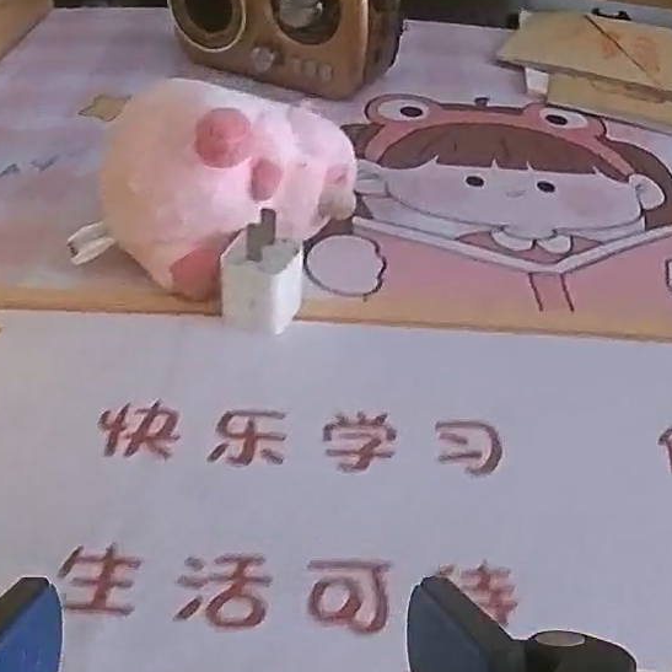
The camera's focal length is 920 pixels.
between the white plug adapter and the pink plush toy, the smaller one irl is the white plug adapter.
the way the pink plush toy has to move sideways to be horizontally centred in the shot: right.
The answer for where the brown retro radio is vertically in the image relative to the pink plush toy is up.
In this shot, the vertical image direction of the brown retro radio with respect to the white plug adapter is up.
